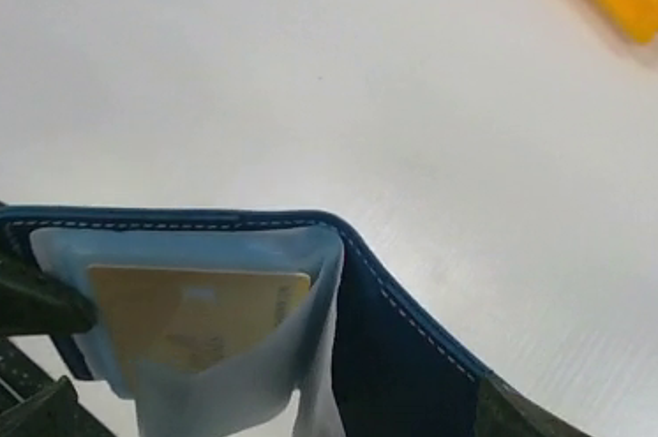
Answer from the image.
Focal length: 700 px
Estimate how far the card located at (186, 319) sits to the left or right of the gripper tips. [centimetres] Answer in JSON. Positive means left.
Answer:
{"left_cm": 2.4}
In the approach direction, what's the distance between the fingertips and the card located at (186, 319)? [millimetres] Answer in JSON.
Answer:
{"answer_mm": 35}
